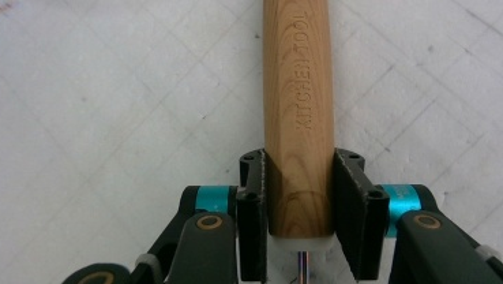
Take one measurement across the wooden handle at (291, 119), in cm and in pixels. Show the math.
Physical size: about 2.0 cm
Endpoints: (264, 120), (332, 118)
Apparent size = sqrt((332 - 264)^2 + (120 - 118)^2) = 68 px
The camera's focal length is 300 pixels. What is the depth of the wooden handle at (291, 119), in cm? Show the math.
Depth = focal length * physical size / apparent size = 300 * 2.0 / 68 = 8.8 cm
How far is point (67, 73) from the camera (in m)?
0.131
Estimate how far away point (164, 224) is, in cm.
11.8
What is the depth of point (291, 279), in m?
0.108
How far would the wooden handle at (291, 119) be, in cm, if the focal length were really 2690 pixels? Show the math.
Depth = focal length * physical size / apparent size = 2690 * 2.0 / 68 = 79.1 cm
